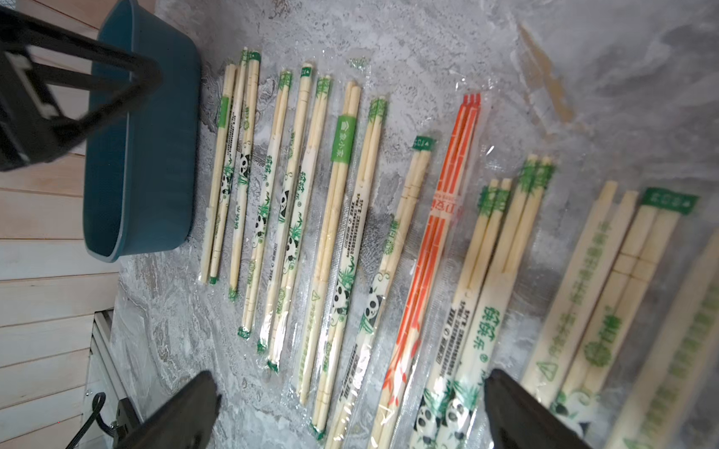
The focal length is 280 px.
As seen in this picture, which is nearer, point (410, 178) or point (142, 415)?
point (410, 178)

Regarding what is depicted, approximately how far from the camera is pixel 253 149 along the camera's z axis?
247mm

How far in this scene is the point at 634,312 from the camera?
0.333 ft

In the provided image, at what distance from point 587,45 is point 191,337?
1.229 ft

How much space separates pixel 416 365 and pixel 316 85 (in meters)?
0.18

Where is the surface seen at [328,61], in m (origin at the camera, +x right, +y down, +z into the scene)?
(-0.022, -0.104, 0.196)

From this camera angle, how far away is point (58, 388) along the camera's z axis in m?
0.52

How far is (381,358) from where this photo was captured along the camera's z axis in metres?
0.17

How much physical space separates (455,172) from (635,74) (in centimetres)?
7.0

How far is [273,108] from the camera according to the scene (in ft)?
0.76

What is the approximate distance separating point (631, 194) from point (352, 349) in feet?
0.50

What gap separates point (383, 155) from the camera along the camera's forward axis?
0.554 feet

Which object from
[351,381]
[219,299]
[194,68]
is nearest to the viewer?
[351,381]

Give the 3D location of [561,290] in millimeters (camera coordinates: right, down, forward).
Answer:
(80, 24, 114)

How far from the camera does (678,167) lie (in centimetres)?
9.8

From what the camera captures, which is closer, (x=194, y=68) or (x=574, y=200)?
(x=574, y=200)

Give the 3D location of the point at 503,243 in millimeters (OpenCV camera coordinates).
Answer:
(63, 8, 126)

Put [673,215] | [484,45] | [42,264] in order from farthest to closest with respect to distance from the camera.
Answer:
1. [42,264]
2. [484,45]
3. [673,215]

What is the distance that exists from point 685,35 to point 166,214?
0.36m

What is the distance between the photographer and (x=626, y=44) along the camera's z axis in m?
0.11

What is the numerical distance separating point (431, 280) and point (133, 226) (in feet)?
0.88

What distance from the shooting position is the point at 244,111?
258 mm

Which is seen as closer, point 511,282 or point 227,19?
point 511,282
